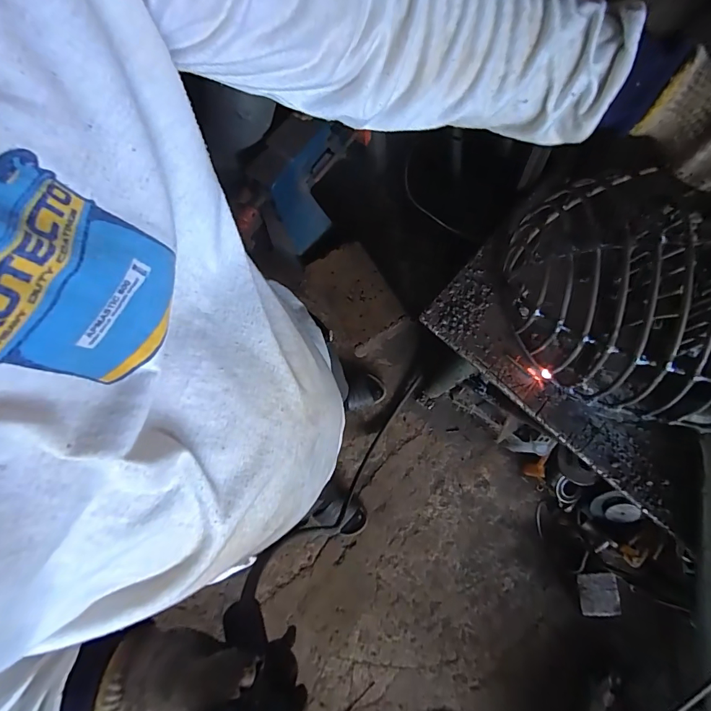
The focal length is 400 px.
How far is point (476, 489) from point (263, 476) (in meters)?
1.052

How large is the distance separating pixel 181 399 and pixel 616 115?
345 mm

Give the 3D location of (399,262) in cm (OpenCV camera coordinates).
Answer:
(14.9, -30.2, 127.1)

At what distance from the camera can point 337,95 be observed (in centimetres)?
26.4

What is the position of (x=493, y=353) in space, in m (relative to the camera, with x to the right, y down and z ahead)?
(0.134, -0.003, 0.378)

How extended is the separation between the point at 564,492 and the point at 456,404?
394mm

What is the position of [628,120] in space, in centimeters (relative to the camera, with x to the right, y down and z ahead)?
(19.4, -16.7, 25.8)

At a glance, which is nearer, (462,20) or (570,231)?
(462,20)

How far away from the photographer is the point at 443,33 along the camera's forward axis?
0.756 ft

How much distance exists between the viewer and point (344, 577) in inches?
46.90

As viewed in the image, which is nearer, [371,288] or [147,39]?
[147,39]

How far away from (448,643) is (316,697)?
0.372 metres

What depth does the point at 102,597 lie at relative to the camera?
27.4 cm

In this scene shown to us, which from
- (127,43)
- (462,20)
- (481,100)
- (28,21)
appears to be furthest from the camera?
(481,100)

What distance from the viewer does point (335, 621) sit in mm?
1177

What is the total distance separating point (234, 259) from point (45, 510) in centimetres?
16.5

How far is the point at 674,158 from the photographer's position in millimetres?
257

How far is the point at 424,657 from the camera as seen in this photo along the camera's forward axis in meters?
1.129

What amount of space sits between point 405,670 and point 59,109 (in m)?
1.378

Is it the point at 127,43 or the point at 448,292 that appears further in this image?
the point at 448,292

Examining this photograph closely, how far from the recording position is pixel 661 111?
0.241 metres

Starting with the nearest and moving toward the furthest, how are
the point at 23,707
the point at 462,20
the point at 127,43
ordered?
the point at 127,43
the point at 462,20
the point at 23,707

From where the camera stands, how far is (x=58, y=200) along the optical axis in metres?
0.156
